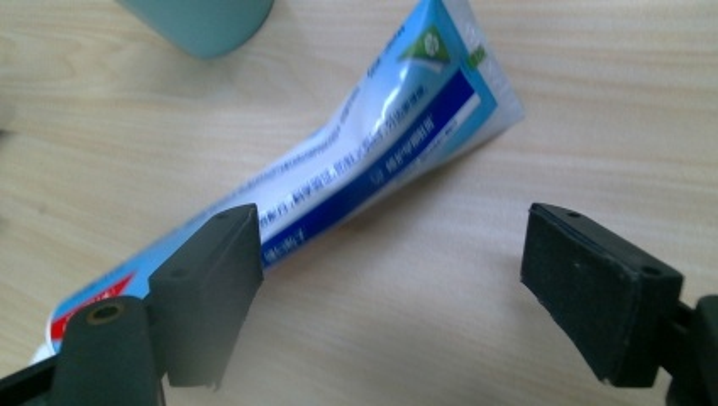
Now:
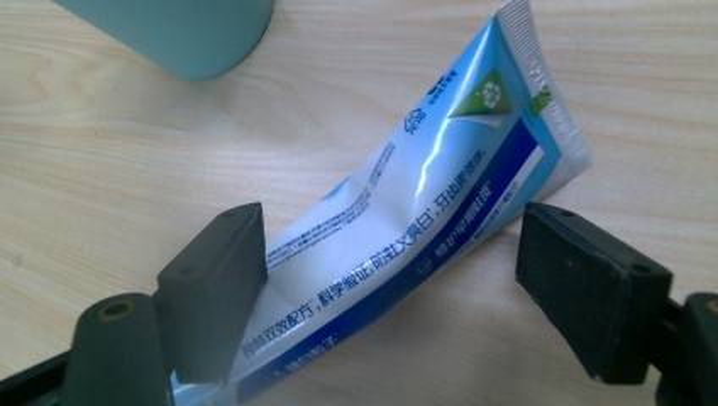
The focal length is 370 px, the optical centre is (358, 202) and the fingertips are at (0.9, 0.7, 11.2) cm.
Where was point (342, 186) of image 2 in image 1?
[321, 129]
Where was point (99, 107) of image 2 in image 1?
[120, 81]
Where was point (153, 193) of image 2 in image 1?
[164, 150]
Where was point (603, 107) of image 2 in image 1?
[535, 73]
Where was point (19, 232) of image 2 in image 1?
[45, 185]
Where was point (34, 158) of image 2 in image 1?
[63, 124]
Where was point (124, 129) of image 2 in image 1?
[141, 99]
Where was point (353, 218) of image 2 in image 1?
[326, 148]
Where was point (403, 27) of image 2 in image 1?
[381, 13]
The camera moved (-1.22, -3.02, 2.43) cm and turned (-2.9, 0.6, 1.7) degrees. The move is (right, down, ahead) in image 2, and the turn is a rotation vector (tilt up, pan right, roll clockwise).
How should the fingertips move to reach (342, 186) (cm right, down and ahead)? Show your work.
Match in image 1: (321, 129)
Lens distortion: small
With the camera's turn undone = (321, 129) rotated by (2.9, -0.6, -1.7) degrees = (314, 110)
Disparity in y = 110 - 186 = -76 px
Pixels from centre = 110 - 202 = -92 px
Depth = (focal length * move down - pixels from centre * move ahead) / disparity = (370 * (-3.02) - (-92) * 2.43) / (-76) = (-1117.4 - (-223.56)) / (-76) = -893.84 / (-76) = 11.8 cm
Right of the camera = (x - centre x) * depth / focal length = (342 - 358) * 11.8 / 370 = -0.5 cm
Down from the camera = (y - centre y) * depth / focal length = (186 - 202) * 11.8 / 370 = -0.5 cm
From the fingertips = (right, down, depth) - fingertips = (-0.5, -0.5, 11.8) - (0.9, 0.7, 11.2) = (-1.4, -1.2, 0.6) cm
Between the fingers? maybe
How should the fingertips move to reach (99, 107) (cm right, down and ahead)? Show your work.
Match in image 1: (120, 81)
Lens distortion: small
With the camera's turn undone = (120, 81) rotated by (2.9, -0.6, -1.7) degrees = (106, 66)
Disparity in y = 66 - 107 = -41 px
Pixels from centre = 66 - 202 = -136 px
Depth = (focal length * move down - pixels from centre * move ahead) / disparity = (370 * (-3.02) - (-136) * 2.43) / (-41) = (-1117.4 - (-330.48)) / (-41) = -786.92 / (-41) = 19.2 cm
Right of the camera ≈ -13.6 cm
Down from the camera ≈ -5.0 cm
From the fingertips = (right, down, depth) - fingertips = (-13.6, -5.0, 19.2) - (0.9, 0.7, 11.2) = (-14.5, -5.7, 8.0) cm
Between the fingers? no
